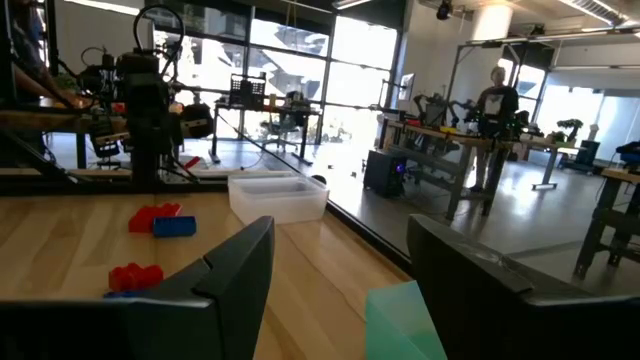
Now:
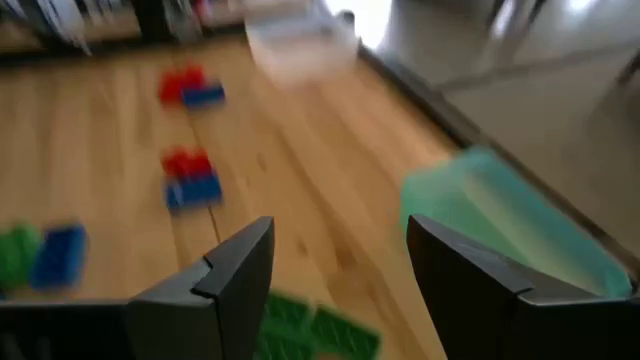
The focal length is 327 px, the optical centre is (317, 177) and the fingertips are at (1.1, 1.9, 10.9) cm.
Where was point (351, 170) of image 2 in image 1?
[313, 303]
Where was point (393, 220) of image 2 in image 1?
[361, 352]
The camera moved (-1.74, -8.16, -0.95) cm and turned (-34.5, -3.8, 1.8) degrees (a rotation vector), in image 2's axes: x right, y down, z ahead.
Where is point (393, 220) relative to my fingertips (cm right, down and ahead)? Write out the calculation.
Match in image 1: (361, 352)
Lens distortion: small
Corrected for the turn = (361, 352) rotated by (34.5, 3.8, -1.8) degrees = (380, 140)
Disparity in y = 140 - 220 = -80 px
Pixels from centre = 140 - 177 = -37 px
Depth = (focal length * move down - pixels from centre * move ahead) / disparity = (327 * (-8.16) - (-37) * (-0.95)) / (-80) = (-2668.32 - 35.15) / (-80) = -2703.47 / (-80) = 33.8 cm
Right of the camera = (x - centre x) * depth / focal length = (393 - 317) * 33.8 / 327 = 7.9 cm
Down from the camera = (y - centre y) * depth / focal length = (220 - 177) * 33.8 / 327 = 4.4 cm
From the fingertips = (right, down, depth) - fingertips = (7.9, 4.4, 33.8) - (1.1, 1.9, 10.9) = (6.8, 2.5, 22.9) cm
If I closed now, would that point be between the fingertips? no
